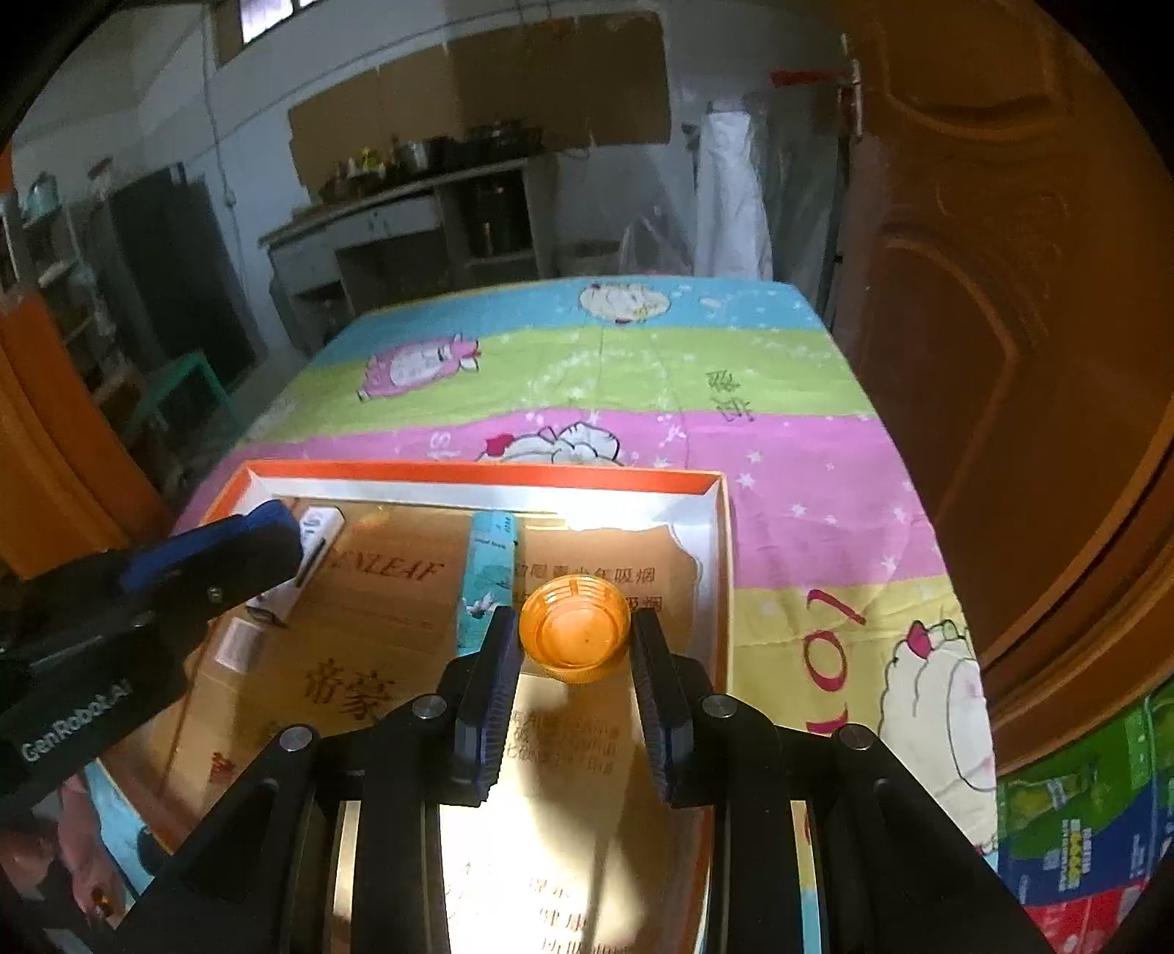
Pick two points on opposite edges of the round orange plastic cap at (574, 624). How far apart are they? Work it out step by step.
Actual size ~ 3.1 cm
Edges: (574, 574), (574, 684)
Apparent size = 684 - 574 = 110 px
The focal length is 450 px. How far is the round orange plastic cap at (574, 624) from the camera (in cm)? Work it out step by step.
Distance from the camera = focal length * actual size / apparent size = 450 * 3.1 / 110 = 12.7 cm
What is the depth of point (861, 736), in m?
0.06
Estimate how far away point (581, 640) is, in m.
0.12
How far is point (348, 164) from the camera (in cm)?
149.1
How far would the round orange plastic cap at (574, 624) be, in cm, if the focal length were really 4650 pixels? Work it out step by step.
Distance from the camera = focal length * actual size / apparent size = 4650 * 3.1 / 110 = 131.0 cm
